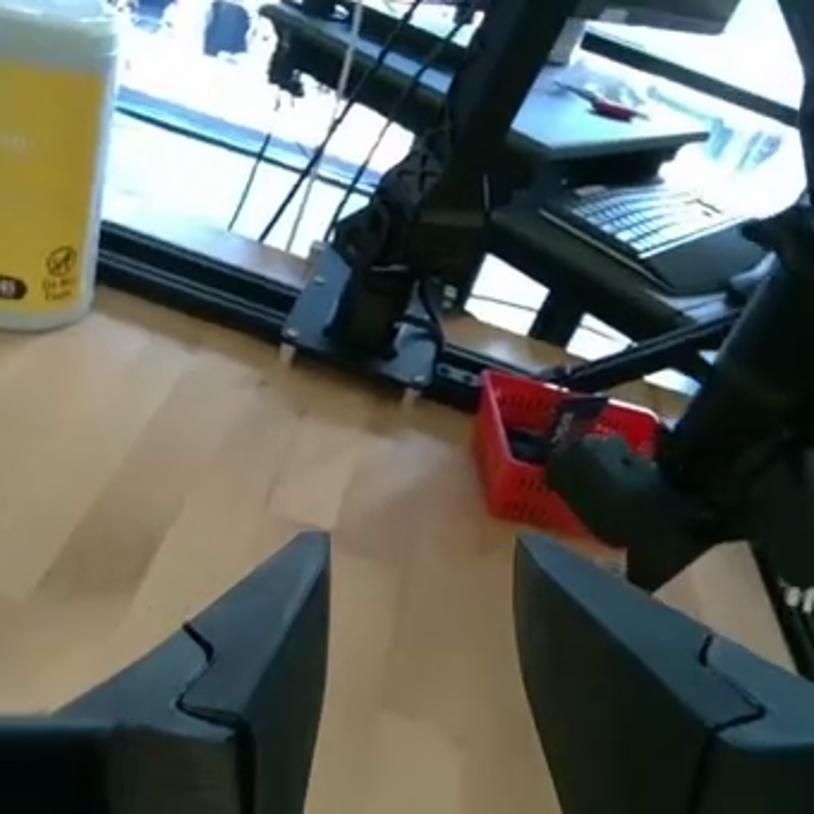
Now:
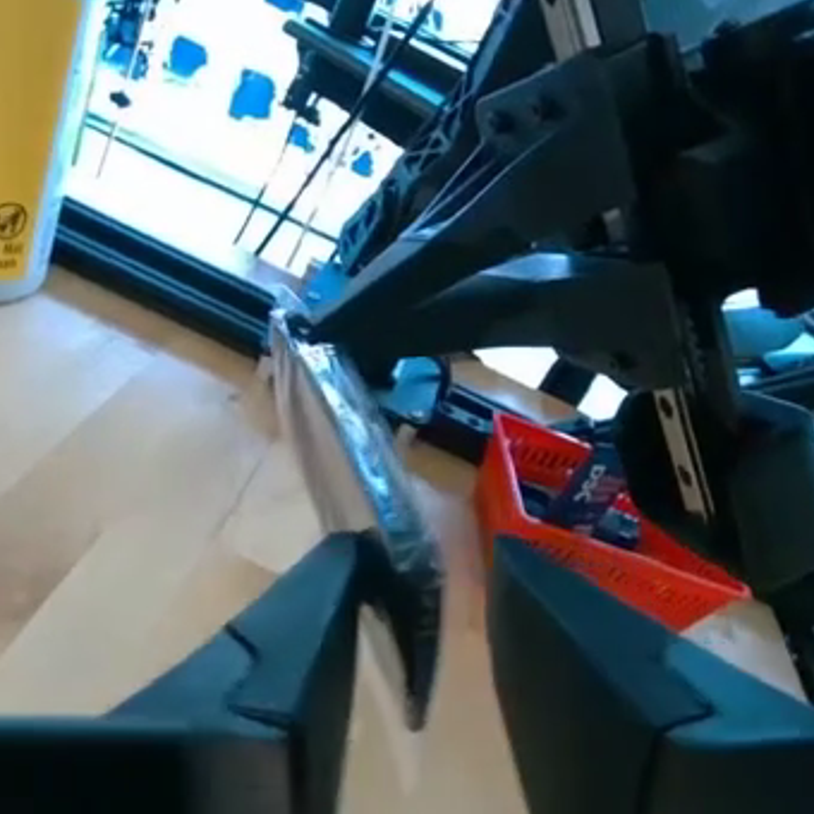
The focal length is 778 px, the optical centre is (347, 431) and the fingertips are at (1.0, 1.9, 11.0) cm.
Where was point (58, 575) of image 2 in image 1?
[155, 546]
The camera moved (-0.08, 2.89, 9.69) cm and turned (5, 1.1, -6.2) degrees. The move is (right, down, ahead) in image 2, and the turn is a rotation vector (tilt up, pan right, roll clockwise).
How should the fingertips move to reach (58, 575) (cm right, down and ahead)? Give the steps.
In image 1: (155, 546)
Lens distortion: small
Without the rotation = (155, 546) rotated by (-5, -1.1, 6.2) degrees = (121, 594)
Parallax in x = 121 - 58 = 63 px
Pixels from centre = 121 - 347 = -226 px
Depth = (focal length * move right - pixels from centre * move ahead) / parallax = (778 * (-0.08) - (-226) * 9.69) / 63 = (-62.24 - (-2189.94)) / 63 = 2127.7 / 63 = 33.8 cm
Right of the camera = (x - centre x) * depth / focal length = (58 - 347) * 33.8 / 778 = -12.6 cm
Down from the camera = (y - centre y) * depth / focal length = (575 - 431) * 33.8 / 778 = 6.3 cm
Offset = (right, down, depth) - fingertips = (-12.6, 6.3, 33.8) - (1.0, 1.9, 11.0) = (-13.6, 4.4, 22.8) cm
If I closed now, would that point be between the fingertips? no
